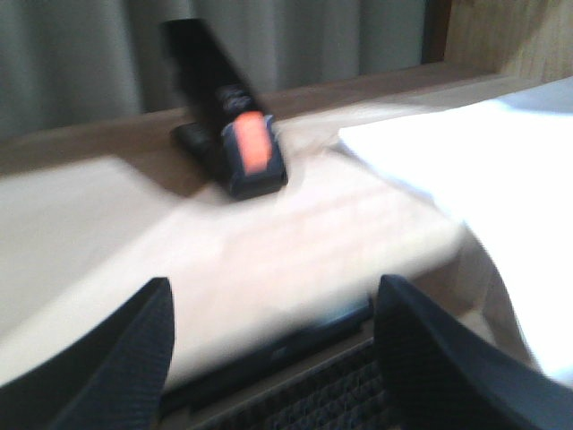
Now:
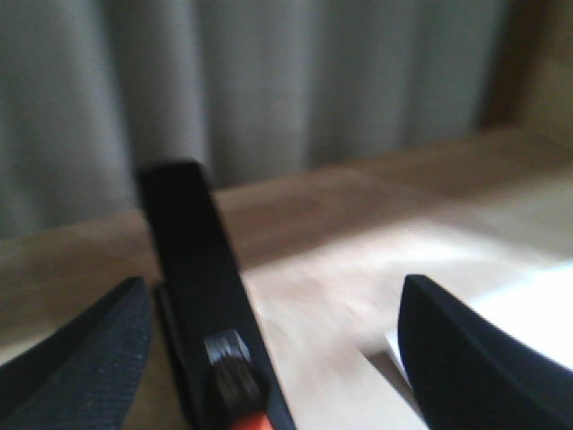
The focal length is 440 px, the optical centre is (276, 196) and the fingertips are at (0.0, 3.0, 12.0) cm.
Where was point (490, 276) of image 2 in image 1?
[413, 118]
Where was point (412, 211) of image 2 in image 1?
[360, 99]
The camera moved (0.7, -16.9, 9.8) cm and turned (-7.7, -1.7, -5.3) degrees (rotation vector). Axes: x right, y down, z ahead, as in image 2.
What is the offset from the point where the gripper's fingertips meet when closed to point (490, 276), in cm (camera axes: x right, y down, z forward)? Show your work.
In image 1: (413, 118)
Lens distortion: small
Without the rotation = (413, 118) rotated by (7.7, 1.7, 5.3) degrees = (442, 68)
Disparity in y = 68 - 276 = -208 px
Pixels from centre = 68 - 196 = -128 px
Depth = (focal length · move down - pixels from centre · move ahead) / disparity = (440 · (-16.9) - (-128) · 9.8) / (-208) = (-7436 - (-1254.4)) / (-208) = -6181.6 / (-208) = 29.7 cm
Right of the camera ≈ 14.4 cm
Down from the camera ≈ 5.3 cm
Offset = (right, down, depth) - fingertips = (14.4, 5.3, 29.7) - (0.0, 3.0, 12.0) = (14.4, 2.3, 17.7) cm
Between the fingers? no
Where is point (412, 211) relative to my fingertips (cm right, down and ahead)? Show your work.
In image 1: (360, 99)
Lens distortion: small
Without the rotation = (360, 99) rotated by (7.7, 1.7, 5.3) degrees = (389, 43)
Disparity in y = 43 - 211 = -168 px
Pixels from centre = 43 - 196 = -153 px
Depth = (focal length · move down - pixels from centre · move ahead) / disparity = (440 · (-16.9) - (-153) · 9.8) / (-168) = (-7436 - (-1499.4)) / (-168) = -5936.6 / (-168) = 35.3 cm
Right of the camera = (x - centre x) · depth / focal length = (412 - 276) · 35.3 / 440 = 10.9 cm
Down from the camera = (y - centre y) · depth / focal length = (211 - 196) · 35.3 / 440 = 1.2 cm
Offset = (right, down, depth) - fingertips = (10.9, 1.2, 35.3) - (0.0, 3.0, 12.0) = (10.9, -1.8, 23.3) cm
Between the fingers? no
